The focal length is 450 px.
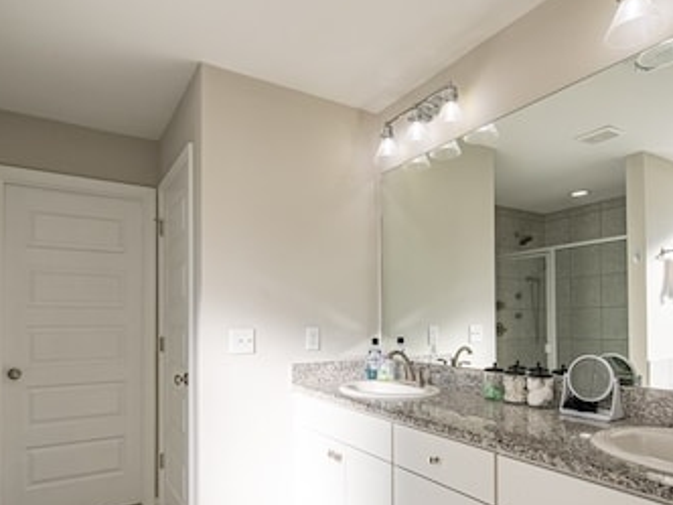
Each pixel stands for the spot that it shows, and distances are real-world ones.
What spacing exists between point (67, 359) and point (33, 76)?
156 centimetres

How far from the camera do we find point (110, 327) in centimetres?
289

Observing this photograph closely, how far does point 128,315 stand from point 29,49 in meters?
1.51

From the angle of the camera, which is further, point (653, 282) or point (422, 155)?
point (422, 155)

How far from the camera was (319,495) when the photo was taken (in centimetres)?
197

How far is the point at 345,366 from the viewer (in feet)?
7.86

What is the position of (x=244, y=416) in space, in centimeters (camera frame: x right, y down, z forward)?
(-45, 81, 210)

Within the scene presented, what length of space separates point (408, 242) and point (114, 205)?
1.91 meters

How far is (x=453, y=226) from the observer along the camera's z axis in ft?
7.43

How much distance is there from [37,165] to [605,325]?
10.1 feet

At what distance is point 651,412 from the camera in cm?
135

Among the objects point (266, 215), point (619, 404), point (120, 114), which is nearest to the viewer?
point (619, 404)

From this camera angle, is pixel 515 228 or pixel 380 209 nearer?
pixel 515 228

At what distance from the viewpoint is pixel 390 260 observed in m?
2.56

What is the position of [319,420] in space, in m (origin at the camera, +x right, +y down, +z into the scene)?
(-0.08, 0.80, 2.02)

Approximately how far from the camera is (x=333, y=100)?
2.61 m

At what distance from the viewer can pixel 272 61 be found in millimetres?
2251

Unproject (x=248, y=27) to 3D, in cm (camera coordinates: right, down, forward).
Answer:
(-36, -90, 202)

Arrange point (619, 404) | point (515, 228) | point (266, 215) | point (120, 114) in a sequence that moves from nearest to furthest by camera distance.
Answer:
1. point (619, 404)
2. point (515, 228)
3. point (266, 215)
4. point (120, 114)

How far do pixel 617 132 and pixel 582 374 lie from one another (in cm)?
85

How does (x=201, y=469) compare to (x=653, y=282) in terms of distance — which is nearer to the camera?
(x=653, y=282)

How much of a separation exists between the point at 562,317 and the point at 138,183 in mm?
2649

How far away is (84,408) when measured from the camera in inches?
108
